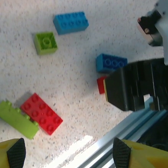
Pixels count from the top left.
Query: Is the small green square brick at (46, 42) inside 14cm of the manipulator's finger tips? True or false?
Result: False
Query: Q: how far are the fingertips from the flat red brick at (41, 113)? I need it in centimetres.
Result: Close to 14.0cm.
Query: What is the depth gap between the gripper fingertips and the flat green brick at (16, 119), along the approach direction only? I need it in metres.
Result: Still 0.094m.
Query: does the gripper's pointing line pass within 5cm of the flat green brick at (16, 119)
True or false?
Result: False
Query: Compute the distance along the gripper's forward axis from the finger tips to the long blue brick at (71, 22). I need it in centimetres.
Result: The long blue brick at (71, 22): 24.2cm.
